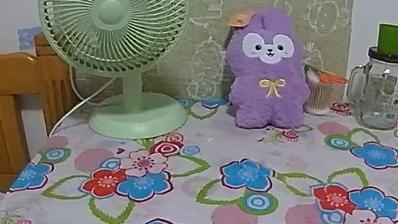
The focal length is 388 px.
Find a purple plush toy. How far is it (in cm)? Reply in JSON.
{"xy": [269, 76], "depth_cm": 64.8}
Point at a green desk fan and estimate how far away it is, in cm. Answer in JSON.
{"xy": [117, 42], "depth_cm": 51.4}
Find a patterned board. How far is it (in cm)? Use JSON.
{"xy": [321, 17], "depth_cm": 73.5}
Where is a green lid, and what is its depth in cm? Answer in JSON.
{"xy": [392, 40], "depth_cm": 61.8}
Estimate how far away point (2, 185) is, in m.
0.798
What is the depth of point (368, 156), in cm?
57.7
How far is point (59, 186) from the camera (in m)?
0.476
